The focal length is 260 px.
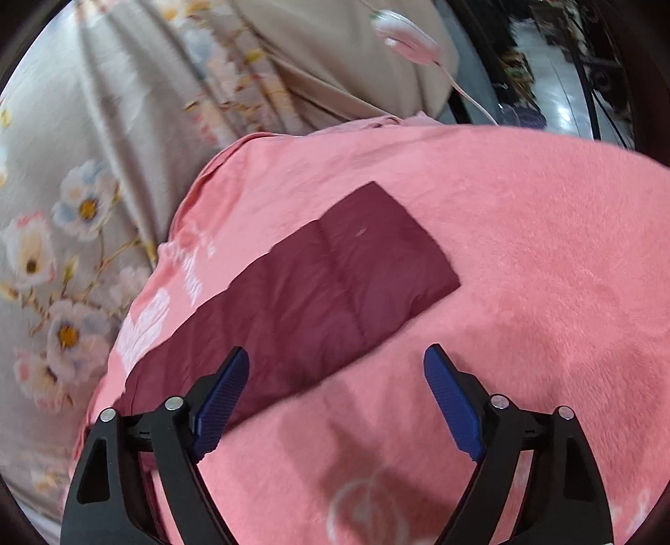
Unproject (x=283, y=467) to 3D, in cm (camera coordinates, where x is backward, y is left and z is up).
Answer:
(-15.0, 3.9, -13.5)

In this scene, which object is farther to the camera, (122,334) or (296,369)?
(122,334)

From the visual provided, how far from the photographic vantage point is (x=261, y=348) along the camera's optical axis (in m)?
0.217

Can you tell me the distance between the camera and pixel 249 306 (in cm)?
25.9

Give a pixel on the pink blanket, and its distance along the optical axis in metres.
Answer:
(544,273), 0.128 metres

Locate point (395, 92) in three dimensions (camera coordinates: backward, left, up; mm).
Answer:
(-580, -166, 539)

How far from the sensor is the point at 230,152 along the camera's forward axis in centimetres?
53.5

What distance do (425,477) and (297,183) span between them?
41.0 centimetres

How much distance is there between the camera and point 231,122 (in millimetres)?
519

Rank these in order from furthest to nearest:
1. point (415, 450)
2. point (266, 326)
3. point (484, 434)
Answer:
point (266, 326), point (415, 450), point (484, 434)

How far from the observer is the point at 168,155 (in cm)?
47.0

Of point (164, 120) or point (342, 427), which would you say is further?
point (164, 120)

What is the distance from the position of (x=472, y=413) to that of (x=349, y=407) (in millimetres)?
100

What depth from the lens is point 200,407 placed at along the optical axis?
71 mm

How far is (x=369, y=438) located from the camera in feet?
0.441

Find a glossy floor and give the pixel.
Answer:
(557, 92)

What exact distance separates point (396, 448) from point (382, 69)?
2.595ft

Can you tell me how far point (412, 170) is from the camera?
26.6 cm

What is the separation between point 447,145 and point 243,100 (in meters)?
0.498
